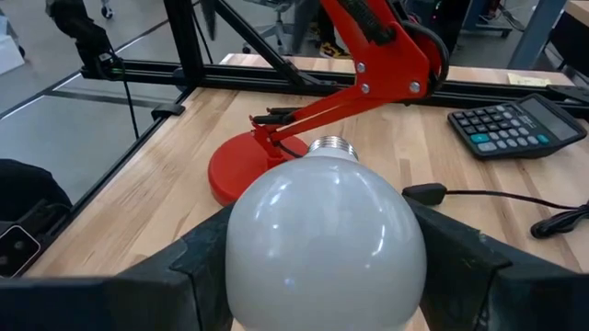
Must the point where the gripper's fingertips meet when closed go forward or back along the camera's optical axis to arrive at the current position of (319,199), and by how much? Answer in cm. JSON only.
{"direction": "back", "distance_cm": 2.6}

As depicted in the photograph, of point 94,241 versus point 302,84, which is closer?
point 94,241

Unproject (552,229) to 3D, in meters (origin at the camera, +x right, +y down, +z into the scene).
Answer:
(0.286, 0.070, 0.327)

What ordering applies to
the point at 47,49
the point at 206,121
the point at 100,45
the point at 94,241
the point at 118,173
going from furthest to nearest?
the point at 47,49 → the point at 100,45 → the point at 206,121 → the point at 118,173 → the point at 94,241

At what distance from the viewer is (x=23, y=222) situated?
0.317 metres

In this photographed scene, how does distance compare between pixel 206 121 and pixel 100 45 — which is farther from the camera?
pixel 100 45

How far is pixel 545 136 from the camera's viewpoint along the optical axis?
0.418 metres

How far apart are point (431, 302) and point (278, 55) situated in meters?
0.538

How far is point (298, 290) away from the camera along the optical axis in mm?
75

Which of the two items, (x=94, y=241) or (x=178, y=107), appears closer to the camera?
(x=94, y=241)

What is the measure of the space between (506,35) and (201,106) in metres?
3.103

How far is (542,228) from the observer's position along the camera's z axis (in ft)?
1.075

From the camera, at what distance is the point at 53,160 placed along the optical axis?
1.586 m

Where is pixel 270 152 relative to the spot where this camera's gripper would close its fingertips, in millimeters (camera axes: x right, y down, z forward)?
(-38, -35, 252)

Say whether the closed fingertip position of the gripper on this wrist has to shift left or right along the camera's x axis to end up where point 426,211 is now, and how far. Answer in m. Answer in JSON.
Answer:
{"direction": "right", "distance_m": 0.033}

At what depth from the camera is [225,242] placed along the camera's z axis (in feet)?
0.257

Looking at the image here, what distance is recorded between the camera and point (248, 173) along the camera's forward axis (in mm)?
397

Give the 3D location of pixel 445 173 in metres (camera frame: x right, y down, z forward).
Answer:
(0.212, 0.010, 0.415)

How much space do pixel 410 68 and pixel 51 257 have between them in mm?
408

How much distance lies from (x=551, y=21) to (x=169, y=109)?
203.7 centimetres

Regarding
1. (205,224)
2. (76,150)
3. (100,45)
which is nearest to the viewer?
(205,224)

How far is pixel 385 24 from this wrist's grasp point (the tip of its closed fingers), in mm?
158

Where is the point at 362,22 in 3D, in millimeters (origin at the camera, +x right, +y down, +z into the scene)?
(47, -99, 205)

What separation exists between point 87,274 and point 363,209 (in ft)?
1.131

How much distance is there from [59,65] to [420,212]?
3.214m

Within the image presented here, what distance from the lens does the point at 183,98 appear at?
0.596 metres

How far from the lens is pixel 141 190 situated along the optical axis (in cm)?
40.4
